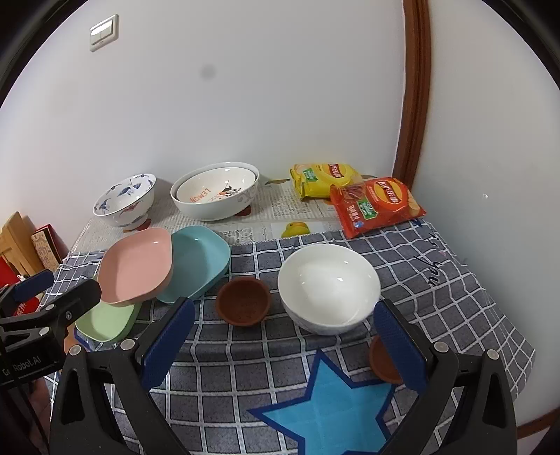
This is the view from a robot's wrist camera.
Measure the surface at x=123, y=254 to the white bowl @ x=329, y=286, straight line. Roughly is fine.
35 cm.

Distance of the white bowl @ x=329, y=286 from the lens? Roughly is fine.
28 cm.

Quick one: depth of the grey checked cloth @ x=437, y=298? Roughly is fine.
27 cm.

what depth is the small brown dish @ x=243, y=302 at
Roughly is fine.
28 cm.

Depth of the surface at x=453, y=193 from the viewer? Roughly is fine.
43 cm.

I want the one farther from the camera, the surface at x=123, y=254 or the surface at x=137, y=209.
The surface at x=137, y=209.

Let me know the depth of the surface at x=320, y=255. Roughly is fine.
29 cm.

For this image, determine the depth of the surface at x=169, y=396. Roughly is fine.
18 cm.

